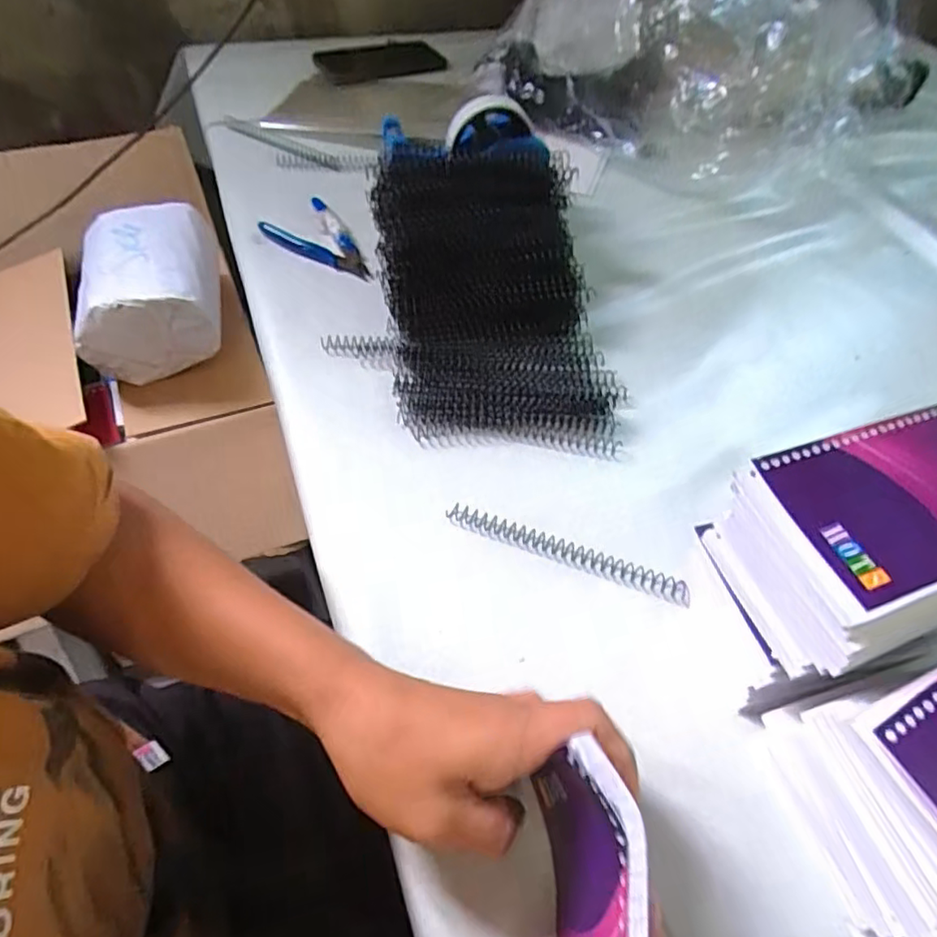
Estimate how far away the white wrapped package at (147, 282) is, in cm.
58.8
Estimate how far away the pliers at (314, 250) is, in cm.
54.3
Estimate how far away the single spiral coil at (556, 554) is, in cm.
37.0
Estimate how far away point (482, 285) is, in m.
0.401
